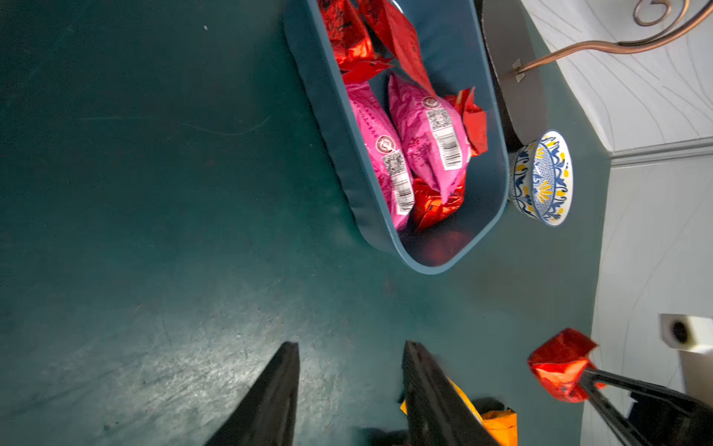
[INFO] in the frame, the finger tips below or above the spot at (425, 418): Above.
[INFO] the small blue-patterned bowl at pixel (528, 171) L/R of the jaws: Right.
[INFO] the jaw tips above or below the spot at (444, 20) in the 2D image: Below.
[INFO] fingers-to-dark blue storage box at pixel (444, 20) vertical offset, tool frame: Up by 13.6 centimetres.
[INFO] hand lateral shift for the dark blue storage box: Right by 8.4 centimetres.
